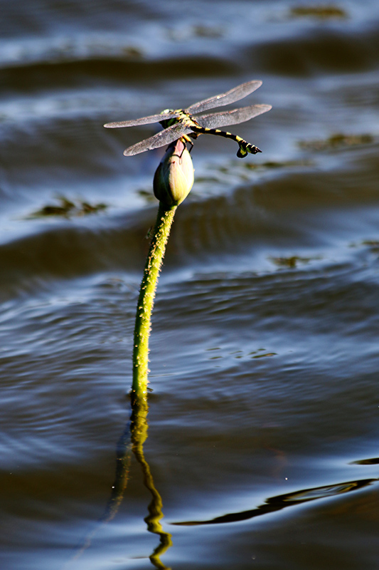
physical length of the dragonfly: 8.1 cm
range to the green stem at (148, 301): 48.5 cm
the flower bud at (173, 175) width across: 1.8 cm
the green stem at (148, 301) - width: 0.7 cm
the flower bud at (173, 175) estimated length: 3.1 cm
